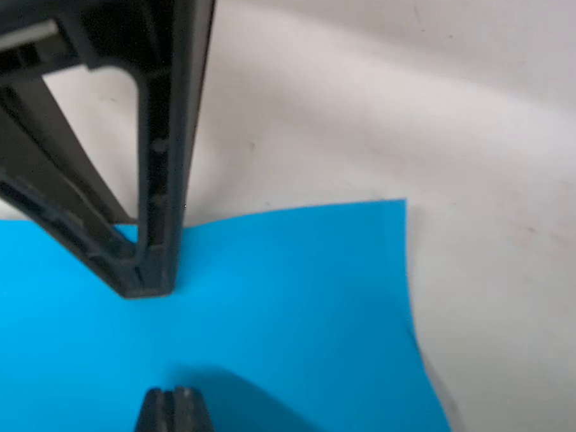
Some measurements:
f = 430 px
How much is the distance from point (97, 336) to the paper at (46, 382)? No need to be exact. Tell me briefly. roughly 16mm
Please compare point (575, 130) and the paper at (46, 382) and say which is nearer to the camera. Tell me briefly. It looks like the paper at (46, 382) is nearer.
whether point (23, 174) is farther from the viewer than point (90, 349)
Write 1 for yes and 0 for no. 0
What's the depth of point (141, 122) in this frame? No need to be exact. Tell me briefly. The camera is 68mm from point (141, 122).
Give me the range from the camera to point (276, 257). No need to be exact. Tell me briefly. It's about 123mm away.
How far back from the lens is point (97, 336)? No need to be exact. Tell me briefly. Close to 106mm.
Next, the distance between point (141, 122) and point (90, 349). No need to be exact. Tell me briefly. Around 65mm, point to point.
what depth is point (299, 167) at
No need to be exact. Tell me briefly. It's 139mm away.
